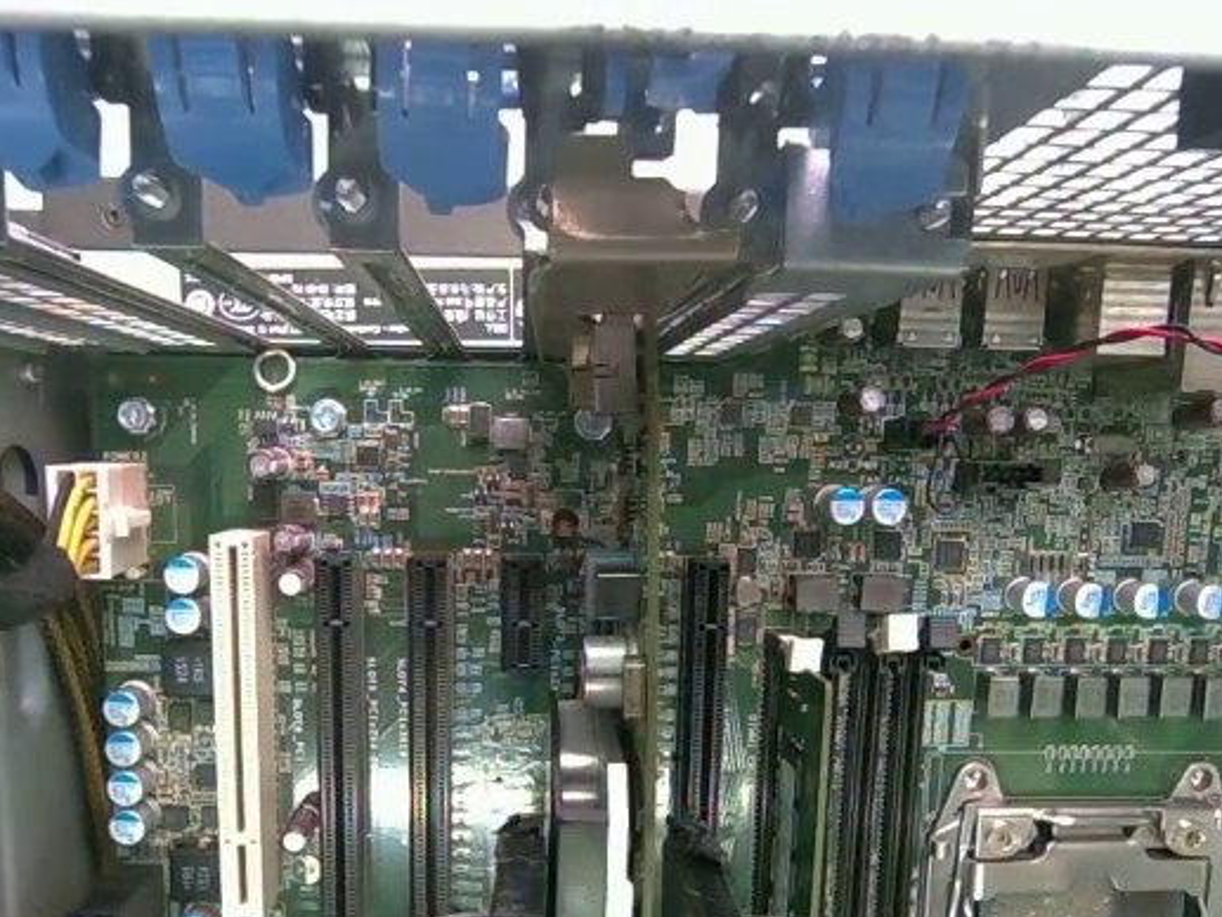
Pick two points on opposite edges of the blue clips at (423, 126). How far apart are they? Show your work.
Physical span ~ 1.1 cm
Endpoints: (379, 126), (502, 126)
Apparent span = 502 - 379 = 123 px
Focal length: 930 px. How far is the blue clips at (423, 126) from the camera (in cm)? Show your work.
Distance from the camera = focal length * physical span / apparent span = 930 * 1.1 / 123 = 8.3 cm
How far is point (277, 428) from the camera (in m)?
0.205
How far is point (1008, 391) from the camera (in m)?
0.208
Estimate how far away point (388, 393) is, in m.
0.205
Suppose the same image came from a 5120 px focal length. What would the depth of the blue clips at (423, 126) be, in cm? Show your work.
Distance from the camera = focal length * physical span / apparent span = 5120 * 1.1 / 123 = 45.8 cm
